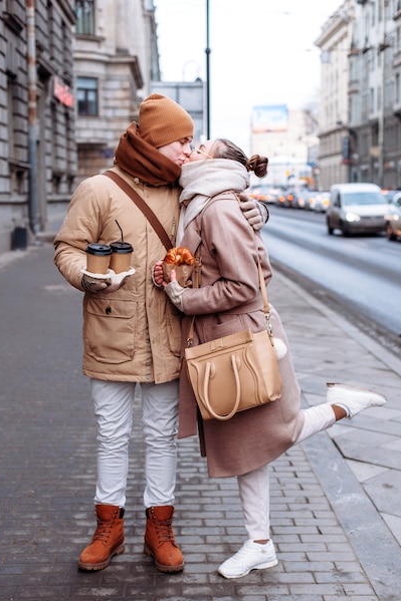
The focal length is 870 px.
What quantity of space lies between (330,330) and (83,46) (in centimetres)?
3826

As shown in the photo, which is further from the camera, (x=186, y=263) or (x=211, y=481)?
(x=211, y=481)

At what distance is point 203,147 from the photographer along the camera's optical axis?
370cm

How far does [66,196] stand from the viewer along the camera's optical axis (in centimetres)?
3276

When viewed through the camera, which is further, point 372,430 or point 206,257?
point 372,430

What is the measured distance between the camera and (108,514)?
384cm

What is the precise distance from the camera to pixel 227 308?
138 inches

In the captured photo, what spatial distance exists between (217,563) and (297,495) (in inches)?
37.3

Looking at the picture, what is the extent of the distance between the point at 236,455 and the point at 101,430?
62cm

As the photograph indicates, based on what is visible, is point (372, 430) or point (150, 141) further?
point (372, 430)

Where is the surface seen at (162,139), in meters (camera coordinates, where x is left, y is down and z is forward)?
(0.16, -0.67, 3.64)

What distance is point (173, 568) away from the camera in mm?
3646

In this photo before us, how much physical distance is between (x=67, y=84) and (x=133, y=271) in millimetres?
31424

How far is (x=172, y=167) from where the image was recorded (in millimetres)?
3619

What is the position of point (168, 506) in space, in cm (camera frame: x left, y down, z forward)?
(14, 92, 387)

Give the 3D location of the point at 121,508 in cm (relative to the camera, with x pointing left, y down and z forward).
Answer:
(36, 93, 389)

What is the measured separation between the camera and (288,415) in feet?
12.0

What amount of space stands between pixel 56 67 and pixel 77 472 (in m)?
26.9

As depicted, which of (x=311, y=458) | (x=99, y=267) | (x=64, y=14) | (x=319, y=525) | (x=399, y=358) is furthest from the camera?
(x=64, y=14)

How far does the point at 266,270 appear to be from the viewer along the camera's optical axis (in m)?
3.67

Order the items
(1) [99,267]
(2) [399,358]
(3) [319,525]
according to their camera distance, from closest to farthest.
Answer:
1. (1) [99,267]
2. (3) [319,525]
3. (2) [399,358]

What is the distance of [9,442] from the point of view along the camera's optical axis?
5.52m

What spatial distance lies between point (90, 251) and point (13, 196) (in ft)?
62.3
